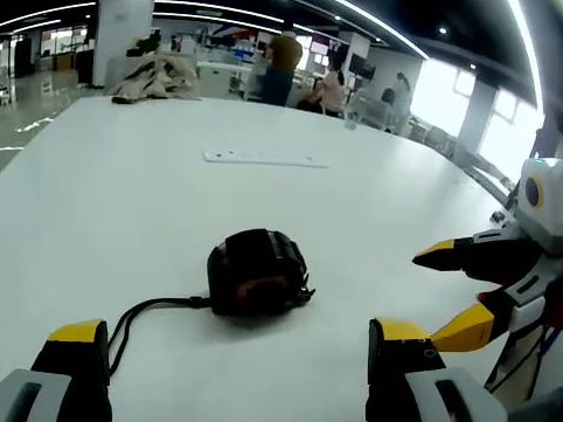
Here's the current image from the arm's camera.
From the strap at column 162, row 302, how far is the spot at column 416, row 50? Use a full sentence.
The strap at column 162, row 302 and the spot at column 416, row 50 sit about 6808 mm from each other.
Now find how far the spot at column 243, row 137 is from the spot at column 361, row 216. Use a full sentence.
The straight-line distance between the spot at column 361, row 216 and the spot at column 243, row 137 is 366 mm.
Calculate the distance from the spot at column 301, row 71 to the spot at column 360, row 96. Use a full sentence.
The spot at column 301, row 71 and the spot at column 360, row 96 are 1005 mm apart.
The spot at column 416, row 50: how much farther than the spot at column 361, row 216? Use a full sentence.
How much farther the spot at column 416, row 50 is than the spot at column 361, row 216 from the camera: 4016 mm.
